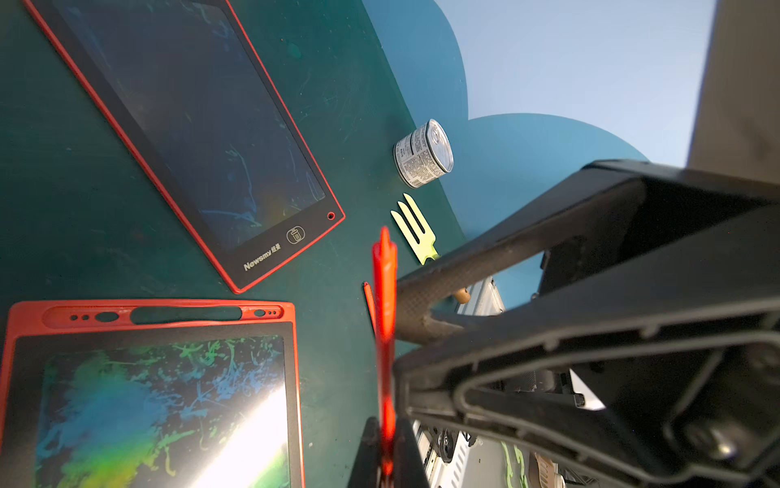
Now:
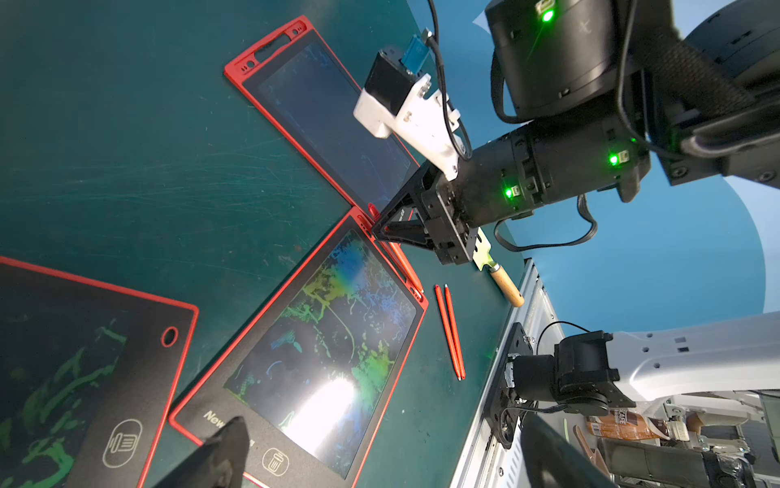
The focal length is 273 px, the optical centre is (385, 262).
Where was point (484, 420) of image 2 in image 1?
[421, 434]
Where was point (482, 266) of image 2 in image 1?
[424, 259]
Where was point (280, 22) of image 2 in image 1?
out of view
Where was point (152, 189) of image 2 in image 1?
out of view
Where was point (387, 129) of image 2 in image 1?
moved
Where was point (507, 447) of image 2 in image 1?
[448, 461]
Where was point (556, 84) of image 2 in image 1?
moved
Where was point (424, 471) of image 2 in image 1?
out of view
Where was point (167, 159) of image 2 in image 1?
out of view
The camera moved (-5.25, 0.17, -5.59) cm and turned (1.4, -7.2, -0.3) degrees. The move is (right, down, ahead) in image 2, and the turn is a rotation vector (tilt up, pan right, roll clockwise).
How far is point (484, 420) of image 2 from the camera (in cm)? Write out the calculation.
Match in image 1: (421, 434)
Lens distortion: small, but non-square pixels can throw off triangulation
Depth by eye: about 36.0 cm
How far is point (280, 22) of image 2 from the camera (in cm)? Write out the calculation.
Match in image 1: out of view, so can't triangulate
Depth by eye: about 27.2 cm
